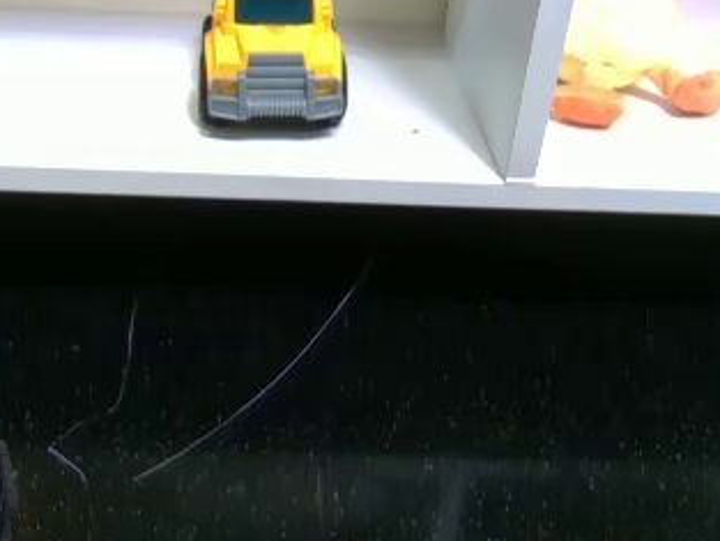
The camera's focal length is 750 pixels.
In the depth comparison of pixel (619, 450) and pixel (141, 222), the closer one is pixel (619, 450).
In the depth comparison of pixel (527, 505) and pixel (468, 397), the closer one is pixel (527, 505).
The distance between the camera and pixel (125, 360) comes out to 0.331m.
